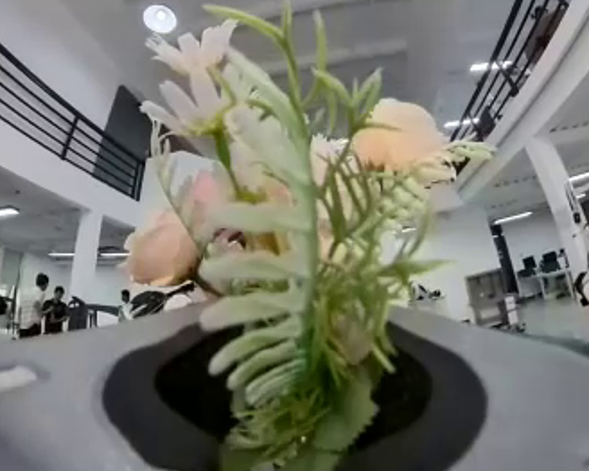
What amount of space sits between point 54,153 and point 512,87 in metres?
6.291

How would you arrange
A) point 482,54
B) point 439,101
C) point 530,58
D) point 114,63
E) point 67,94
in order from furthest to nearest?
1. point 439,101
2. point 482,54
3. point 114,63
4. point 67,94
5. point 530,58

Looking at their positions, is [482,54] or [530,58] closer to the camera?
[530,58]

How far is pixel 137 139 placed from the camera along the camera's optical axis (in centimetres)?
490.6

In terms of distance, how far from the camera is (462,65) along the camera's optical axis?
5413 mm

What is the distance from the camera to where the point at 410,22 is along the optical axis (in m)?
4.574

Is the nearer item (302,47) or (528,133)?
(528,133)

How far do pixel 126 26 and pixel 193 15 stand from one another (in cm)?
142.1

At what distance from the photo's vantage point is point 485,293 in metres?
5.356

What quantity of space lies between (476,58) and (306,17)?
4543 mm

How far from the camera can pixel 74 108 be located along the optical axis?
10.401 ft

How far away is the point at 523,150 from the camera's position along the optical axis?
9.224ft

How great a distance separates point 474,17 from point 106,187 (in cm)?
810.6

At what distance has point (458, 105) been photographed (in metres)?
6.776

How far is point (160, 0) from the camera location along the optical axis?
366.0cm

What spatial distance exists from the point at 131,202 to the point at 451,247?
6.489 metres

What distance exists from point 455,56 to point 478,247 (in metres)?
4.633

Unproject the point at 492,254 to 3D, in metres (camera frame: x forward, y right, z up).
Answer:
(5.465, 4.410, -0.624)

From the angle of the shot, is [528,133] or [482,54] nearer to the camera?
[528,133]

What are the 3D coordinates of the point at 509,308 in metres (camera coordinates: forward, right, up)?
(5.003, 4.433, -1.753)

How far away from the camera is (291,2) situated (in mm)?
4171

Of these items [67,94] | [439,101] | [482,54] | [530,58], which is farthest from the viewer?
[439,101]

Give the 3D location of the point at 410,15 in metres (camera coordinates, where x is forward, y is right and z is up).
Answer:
(4.453, 2.653, 4.709)
